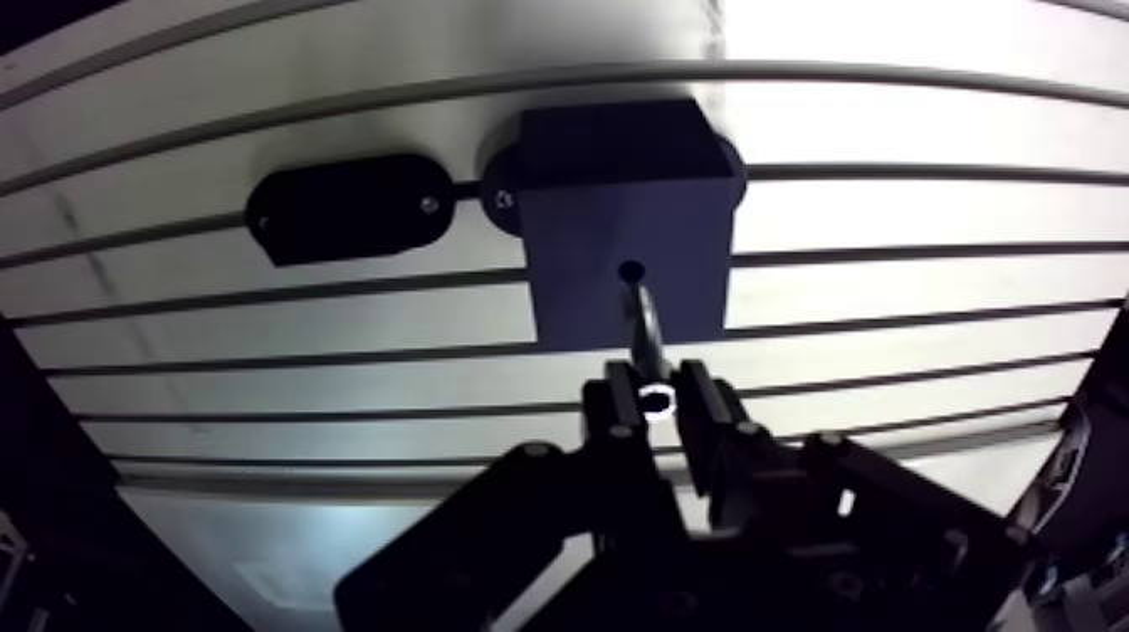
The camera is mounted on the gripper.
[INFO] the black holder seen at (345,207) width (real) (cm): 4.5
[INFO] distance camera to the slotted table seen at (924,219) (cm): 28.9
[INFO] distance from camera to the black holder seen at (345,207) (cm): 27.8
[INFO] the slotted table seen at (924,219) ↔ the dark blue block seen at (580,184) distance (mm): 202
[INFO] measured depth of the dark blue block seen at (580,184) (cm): 21.0
